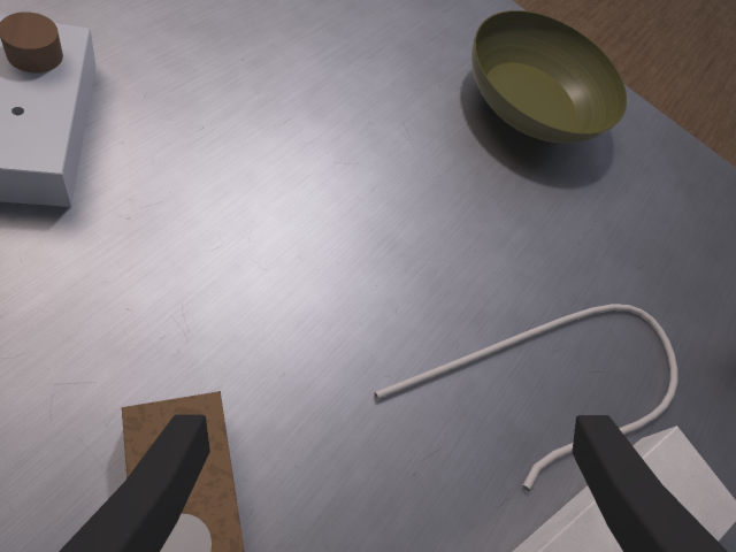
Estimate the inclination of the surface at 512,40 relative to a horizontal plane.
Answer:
46°
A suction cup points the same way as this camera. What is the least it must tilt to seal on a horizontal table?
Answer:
33°
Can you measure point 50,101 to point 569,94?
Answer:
35.8 cm
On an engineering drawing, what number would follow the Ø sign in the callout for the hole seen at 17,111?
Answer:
0.6 cm
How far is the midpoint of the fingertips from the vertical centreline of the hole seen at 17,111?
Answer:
23.4 cm
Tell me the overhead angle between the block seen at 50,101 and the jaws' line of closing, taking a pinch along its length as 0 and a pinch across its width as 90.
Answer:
84°
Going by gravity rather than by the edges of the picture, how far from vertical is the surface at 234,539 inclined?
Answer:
90°
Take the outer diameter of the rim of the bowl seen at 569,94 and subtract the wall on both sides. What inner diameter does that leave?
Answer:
11.7 cm
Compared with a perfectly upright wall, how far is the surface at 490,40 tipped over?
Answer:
39°
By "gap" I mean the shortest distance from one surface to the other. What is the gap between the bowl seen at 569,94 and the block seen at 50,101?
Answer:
23.9 cm
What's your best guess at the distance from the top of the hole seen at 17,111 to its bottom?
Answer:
0.5 cm
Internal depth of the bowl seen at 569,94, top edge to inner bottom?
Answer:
3.0 cm
